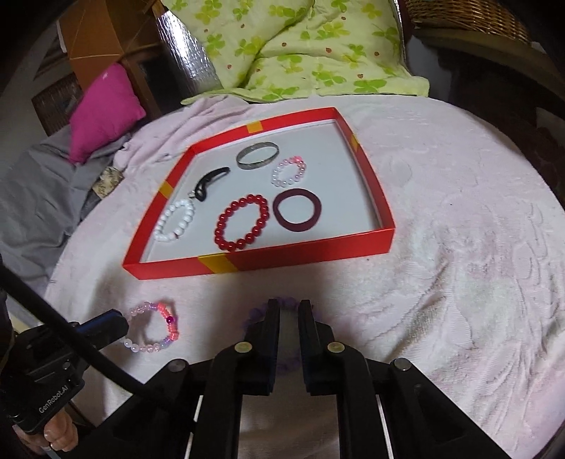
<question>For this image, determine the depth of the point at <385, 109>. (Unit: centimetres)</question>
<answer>It's about 34.8 centimetres away.</answer>
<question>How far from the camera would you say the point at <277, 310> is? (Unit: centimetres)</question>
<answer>Around 11.3 centimetres.</answer>
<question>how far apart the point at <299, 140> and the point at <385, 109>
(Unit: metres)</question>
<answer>0.236 metres</answer>
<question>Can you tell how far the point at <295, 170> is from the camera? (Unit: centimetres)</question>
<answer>The camera is 24.5 centimetres from the point at <295, 170>.</answer>
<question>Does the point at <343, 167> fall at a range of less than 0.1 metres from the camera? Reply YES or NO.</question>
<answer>NO</answer>
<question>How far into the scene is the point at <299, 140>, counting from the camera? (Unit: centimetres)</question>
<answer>I'd estimate 28.9 centimetres.</answer>
